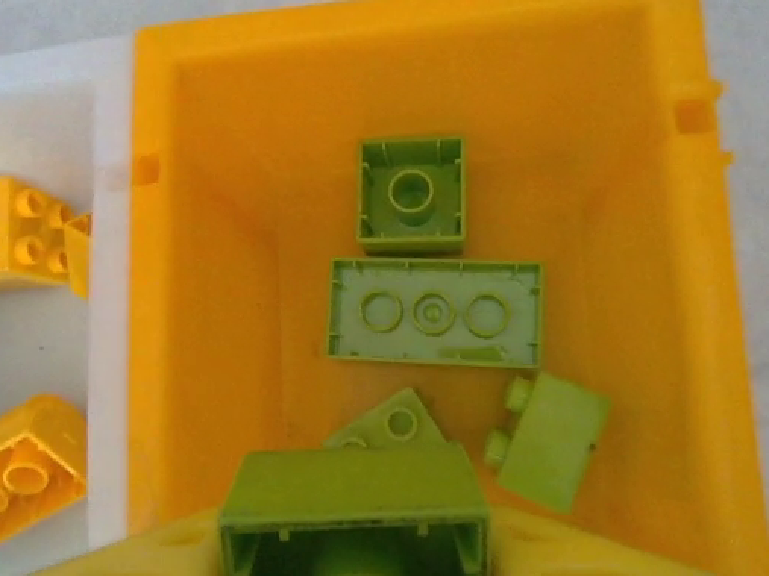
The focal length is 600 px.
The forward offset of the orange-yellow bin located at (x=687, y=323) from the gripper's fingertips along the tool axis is 2.9 centimetres.
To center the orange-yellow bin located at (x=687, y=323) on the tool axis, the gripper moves 6.1 centimetres right and 2.2 centimetres up.
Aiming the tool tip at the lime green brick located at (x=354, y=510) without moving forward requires 0.0 centimetres left and 1.7 centimetres up.
